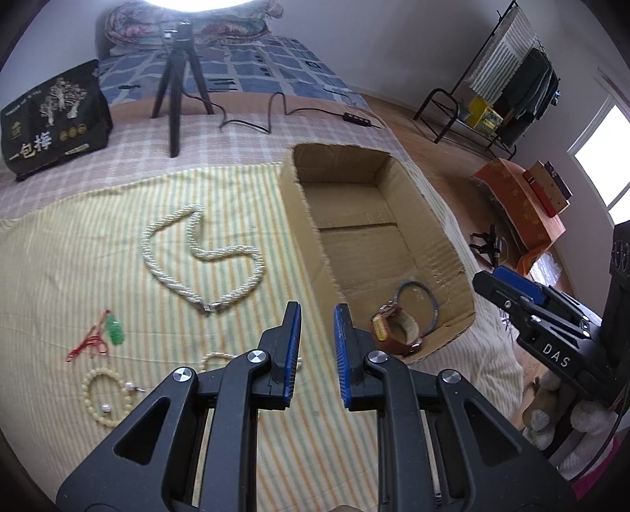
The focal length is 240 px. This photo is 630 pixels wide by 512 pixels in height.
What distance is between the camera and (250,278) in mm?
231

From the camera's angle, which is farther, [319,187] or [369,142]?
[369,142]

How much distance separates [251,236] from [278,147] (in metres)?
0.181

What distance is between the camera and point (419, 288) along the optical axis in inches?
11.47

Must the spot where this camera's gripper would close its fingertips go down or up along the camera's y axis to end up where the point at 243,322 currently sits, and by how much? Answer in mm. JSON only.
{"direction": "down", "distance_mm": 34}

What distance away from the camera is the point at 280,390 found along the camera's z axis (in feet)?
0.218

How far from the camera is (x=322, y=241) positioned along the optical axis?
284 mm

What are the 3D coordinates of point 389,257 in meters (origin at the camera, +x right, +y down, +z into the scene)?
(0.095, 0.012, 0.306)

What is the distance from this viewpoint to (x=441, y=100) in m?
1.593

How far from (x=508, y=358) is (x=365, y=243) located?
13.35 inches

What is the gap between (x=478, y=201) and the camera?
1.316 m

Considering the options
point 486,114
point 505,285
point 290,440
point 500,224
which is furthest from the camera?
point 486,114

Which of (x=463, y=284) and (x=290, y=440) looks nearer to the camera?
(x=290, y=440)

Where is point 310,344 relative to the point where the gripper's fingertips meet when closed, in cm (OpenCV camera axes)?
(-0.5, 5.8, 9.0)

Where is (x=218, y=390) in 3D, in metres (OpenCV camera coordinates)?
(-0.030, 0.043, 0.061)

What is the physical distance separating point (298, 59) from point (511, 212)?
151.3 centimetres

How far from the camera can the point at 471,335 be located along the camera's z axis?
289 millimetres

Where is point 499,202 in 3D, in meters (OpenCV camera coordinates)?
(1.230, -0.308, 1.259)

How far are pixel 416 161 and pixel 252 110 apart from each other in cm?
111.2

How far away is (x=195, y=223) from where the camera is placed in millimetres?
237

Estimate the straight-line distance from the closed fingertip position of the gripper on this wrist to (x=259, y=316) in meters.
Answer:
0.107

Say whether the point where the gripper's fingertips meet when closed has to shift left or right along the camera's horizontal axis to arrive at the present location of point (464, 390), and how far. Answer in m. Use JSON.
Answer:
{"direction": "right", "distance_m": 0.046}

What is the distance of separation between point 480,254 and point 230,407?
1238 millimetres

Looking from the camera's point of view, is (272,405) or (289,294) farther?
(289,294)

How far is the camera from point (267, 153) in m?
0.347

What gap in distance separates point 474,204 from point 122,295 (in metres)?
1.618

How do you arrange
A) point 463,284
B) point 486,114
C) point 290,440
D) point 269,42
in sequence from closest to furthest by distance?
point 290,440
point 463,284
point 269,42
point 486,114
